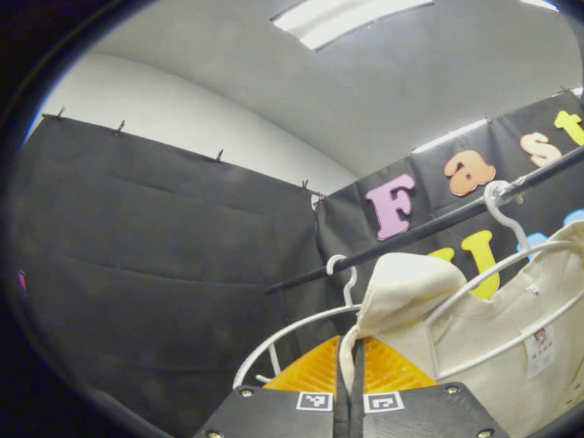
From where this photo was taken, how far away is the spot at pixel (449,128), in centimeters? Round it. 179 centimeters, roughly.
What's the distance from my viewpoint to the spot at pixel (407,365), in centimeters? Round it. Its depth is about 8 centimeters.
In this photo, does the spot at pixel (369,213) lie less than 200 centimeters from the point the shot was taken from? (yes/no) yes
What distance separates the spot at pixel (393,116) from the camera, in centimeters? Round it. I'd estimate 185 centimeters.
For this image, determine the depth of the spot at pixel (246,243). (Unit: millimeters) The camera is 1006 millimeters from the spot at pixel (246,243).
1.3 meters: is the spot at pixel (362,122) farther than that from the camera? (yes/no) yes
